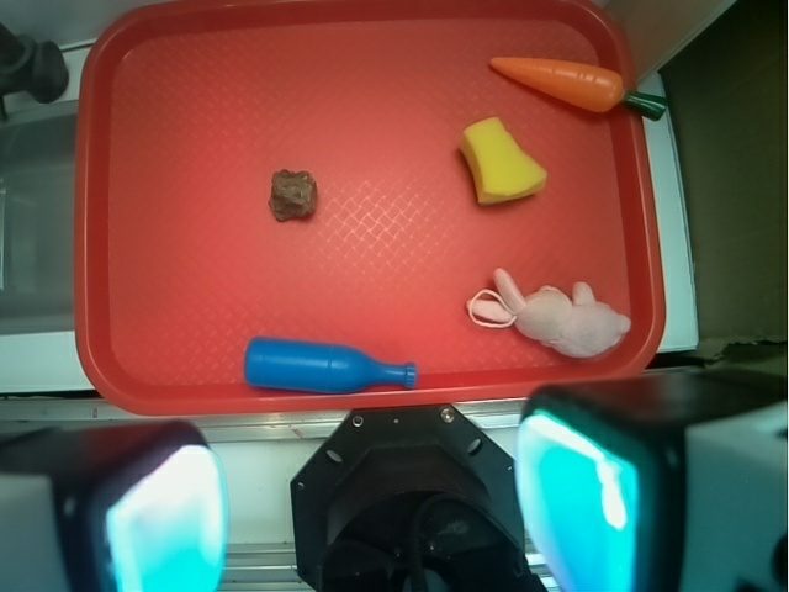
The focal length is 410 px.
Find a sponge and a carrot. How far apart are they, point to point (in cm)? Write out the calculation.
Sponge: at (502, 162), depth ~ 29.3 cm
Carrot: at (561, 83), depth ~ 29.9 cm
Gap across the image ~ 8.2 cm
Depth gap = 29.9 - 29.3 = 0.6 cm
Straight-line distance = sqrt(gap across the image**2 + depth gap**2) = sqrt(8.2**2 + 0.6**2) = 8.2 cm
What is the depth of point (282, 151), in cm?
31.0
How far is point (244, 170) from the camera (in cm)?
30.9
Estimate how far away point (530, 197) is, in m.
0.308
